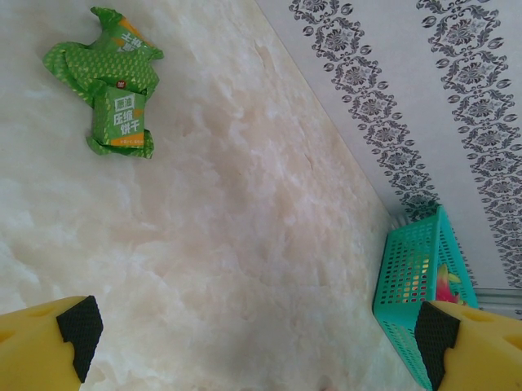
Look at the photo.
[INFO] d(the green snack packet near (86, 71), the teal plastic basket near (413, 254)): 56 centimeters
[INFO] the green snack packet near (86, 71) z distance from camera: 22 centimeters
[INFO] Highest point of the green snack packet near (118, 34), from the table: 2 centimeters
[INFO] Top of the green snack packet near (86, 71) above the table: 3 centimeters
